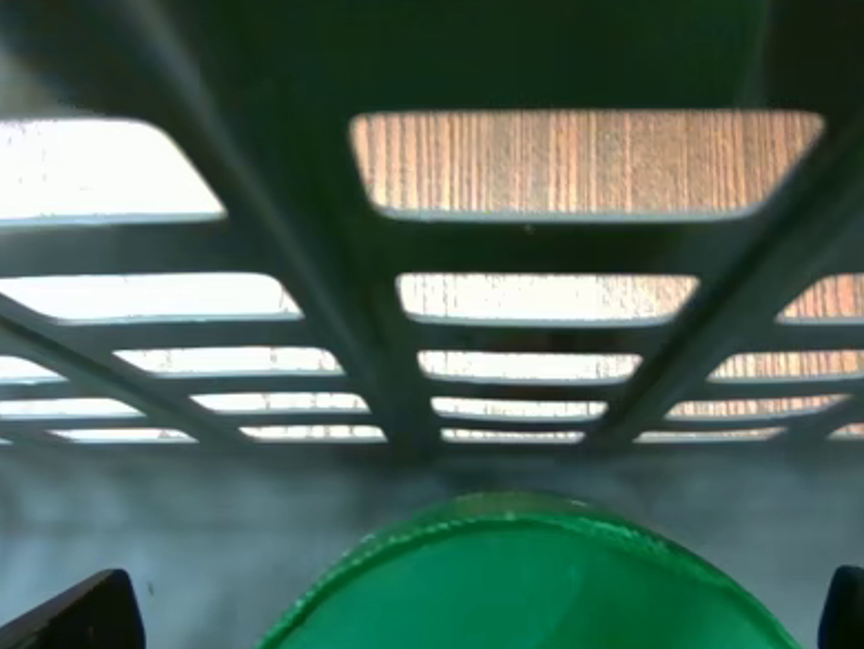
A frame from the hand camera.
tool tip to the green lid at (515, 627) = 0.025m
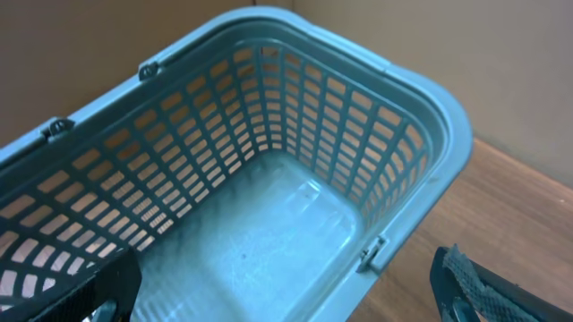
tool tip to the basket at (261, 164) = 0.432m
